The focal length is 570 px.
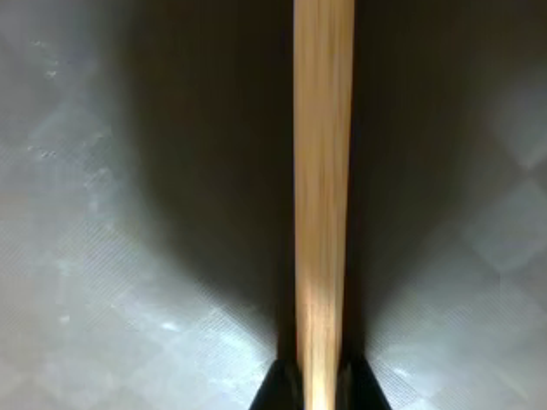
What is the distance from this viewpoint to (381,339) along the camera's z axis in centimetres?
9.2

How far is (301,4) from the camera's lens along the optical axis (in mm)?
67

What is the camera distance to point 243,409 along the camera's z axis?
0.103 meters

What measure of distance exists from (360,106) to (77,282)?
0.053m

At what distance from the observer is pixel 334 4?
0.217 ft

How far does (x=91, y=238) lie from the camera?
8.7cm

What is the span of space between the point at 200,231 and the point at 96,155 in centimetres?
1.8

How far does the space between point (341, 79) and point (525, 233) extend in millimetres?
36

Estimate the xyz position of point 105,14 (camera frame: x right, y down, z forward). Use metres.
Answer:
(-0.021, -0.024, 0.071)

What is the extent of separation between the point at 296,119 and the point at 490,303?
43mm

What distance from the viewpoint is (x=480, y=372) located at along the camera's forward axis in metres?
0.094

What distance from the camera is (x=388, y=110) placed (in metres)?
0.073

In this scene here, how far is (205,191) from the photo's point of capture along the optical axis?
0.268ft

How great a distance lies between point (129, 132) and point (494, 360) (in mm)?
68

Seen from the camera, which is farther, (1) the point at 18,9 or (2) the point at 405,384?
(2) the point at 405,384

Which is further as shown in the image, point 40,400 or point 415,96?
point 40,400

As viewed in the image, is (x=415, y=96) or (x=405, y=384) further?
(x=405, y=384)

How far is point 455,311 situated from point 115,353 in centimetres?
5.8

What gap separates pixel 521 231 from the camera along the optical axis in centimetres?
8.0

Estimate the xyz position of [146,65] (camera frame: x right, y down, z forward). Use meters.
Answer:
(-0.016, -0.018, 0.073)

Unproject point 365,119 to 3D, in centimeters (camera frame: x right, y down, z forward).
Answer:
(1.2, -1.1, 7.4)
